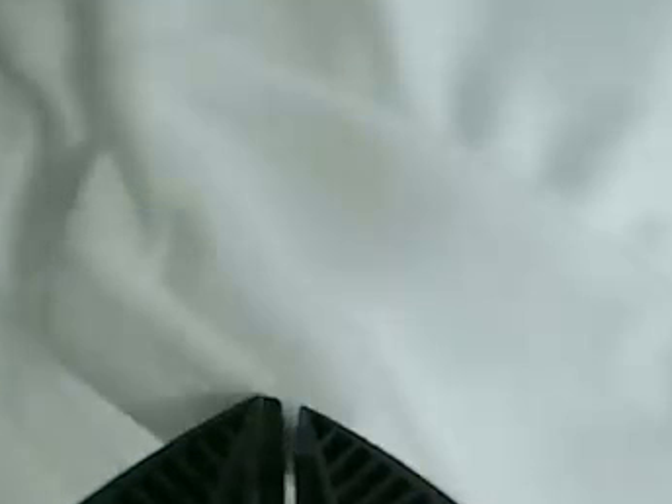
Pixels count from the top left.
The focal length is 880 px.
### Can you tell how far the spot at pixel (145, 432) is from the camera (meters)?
0.148 meters.

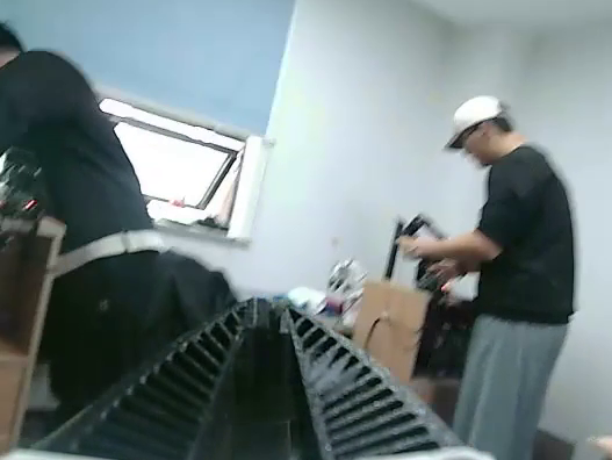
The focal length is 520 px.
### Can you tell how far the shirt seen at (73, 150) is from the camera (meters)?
1.374 meters.

